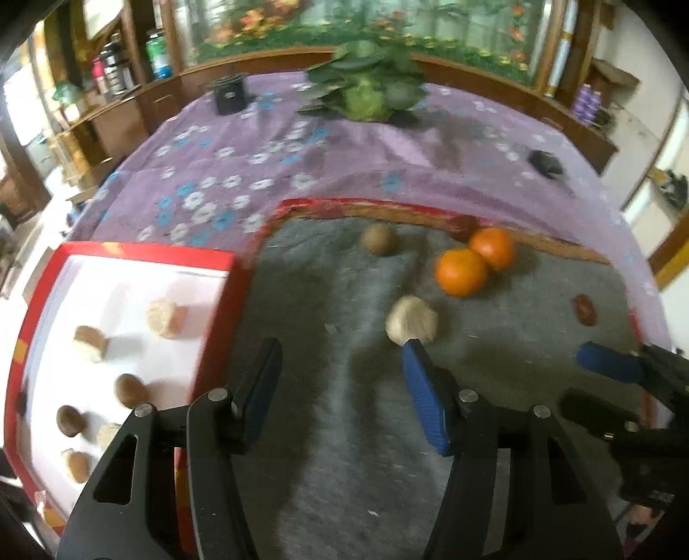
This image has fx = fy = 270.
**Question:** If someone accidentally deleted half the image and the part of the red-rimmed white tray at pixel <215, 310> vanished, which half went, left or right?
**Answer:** left

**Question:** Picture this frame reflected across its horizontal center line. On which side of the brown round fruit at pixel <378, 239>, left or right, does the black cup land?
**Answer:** left

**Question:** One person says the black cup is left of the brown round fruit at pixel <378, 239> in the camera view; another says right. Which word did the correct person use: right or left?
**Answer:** left

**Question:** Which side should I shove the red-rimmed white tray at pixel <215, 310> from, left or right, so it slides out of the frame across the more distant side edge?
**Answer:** left

